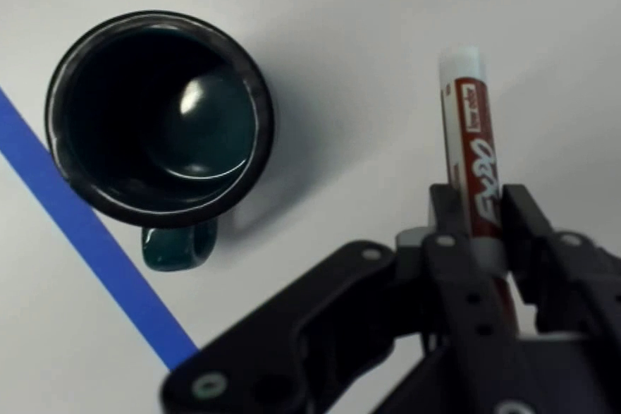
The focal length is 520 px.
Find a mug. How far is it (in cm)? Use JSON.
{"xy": [161, 115], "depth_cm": 32.0}
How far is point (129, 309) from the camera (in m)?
0.336
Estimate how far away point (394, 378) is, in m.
0.362
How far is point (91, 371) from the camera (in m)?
0.337
